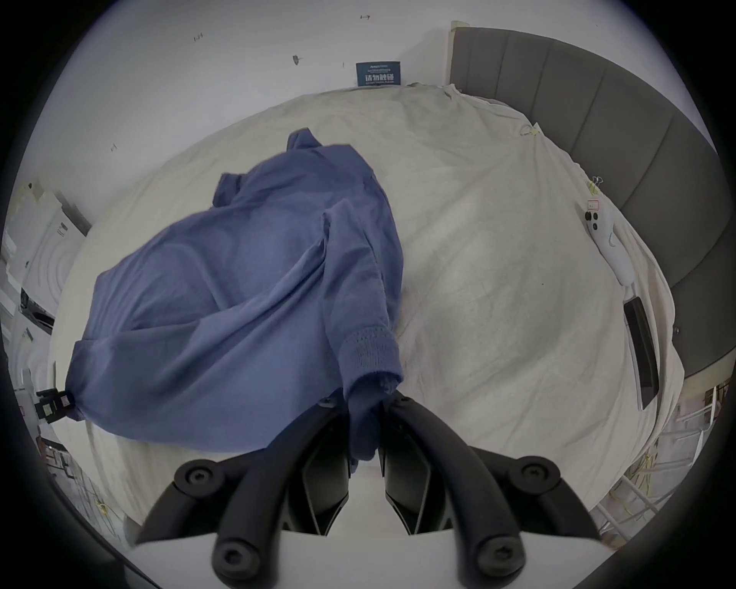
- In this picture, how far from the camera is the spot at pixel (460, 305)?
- 17.4 centimeters
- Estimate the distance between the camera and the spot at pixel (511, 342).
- 15.6 centimeters
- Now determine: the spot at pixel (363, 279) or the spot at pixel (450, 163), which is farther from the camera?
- The spot at pixel (450, 163)
